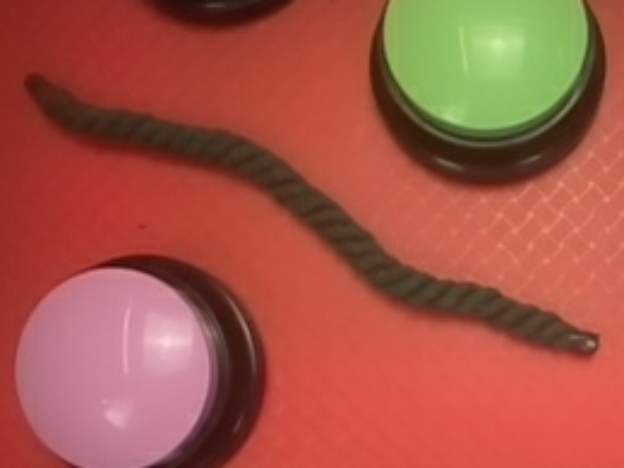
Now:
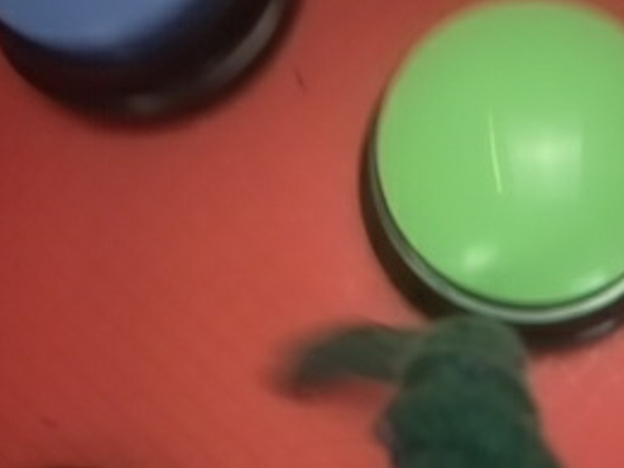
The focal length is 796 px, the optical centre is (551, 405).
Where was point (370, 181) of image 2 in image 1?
[378, 57]
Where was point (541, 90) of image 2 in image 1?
out of view
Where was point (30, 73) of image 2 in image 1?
out of view
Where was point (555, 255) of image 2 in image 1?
[497, 97]
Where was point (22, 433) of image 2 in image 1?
[122, 234]
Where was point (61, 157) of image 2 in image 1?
[159, 44]
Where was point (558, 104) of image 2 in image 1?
out of view
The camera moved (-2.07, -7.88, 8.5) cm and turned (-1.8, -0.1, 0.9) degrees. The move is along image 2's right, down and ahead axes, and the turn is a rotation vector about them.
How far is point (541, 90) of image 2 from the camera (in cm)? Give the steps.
Match in image 1: out of view, so can't triangulate
Depth by eye ~ 17.5 cm
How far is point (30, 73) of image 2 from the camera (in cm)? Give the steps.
Match in image 1: out of view, so can't triangulate
Depth by eye ~ 19.3 cm
